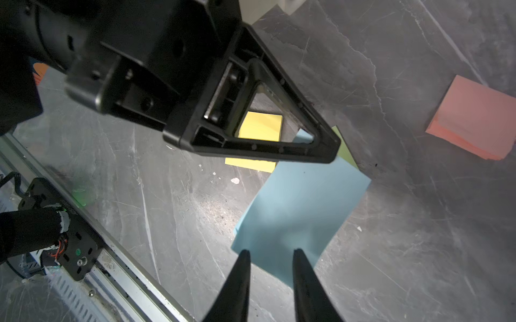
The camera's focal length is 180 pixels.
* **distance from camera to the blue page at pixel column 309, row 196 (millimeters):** 102
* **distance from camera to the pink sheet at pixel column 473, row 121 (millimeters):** 208
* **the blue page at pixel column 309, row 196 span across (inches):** 2
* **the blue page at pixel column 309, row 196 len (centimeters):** 7
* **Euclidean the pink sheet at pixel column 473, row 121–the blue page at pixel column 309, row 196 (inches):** 10
